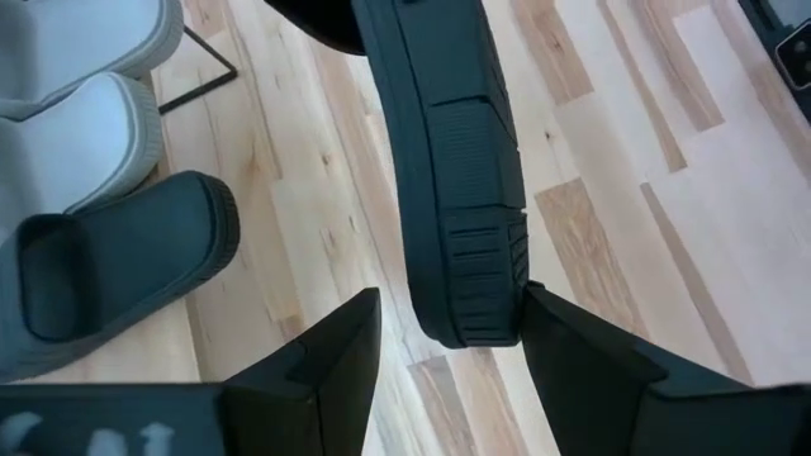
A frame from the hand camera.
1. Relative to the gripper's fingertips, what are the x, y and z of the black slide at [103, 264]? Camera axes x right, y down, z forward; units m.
(-0.229, 0.004, 0.181)
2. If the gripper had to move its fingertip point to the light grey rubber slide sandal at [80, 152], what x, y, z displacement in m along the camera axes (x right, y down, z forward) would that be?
(-0.254, -0.078, 0.191)
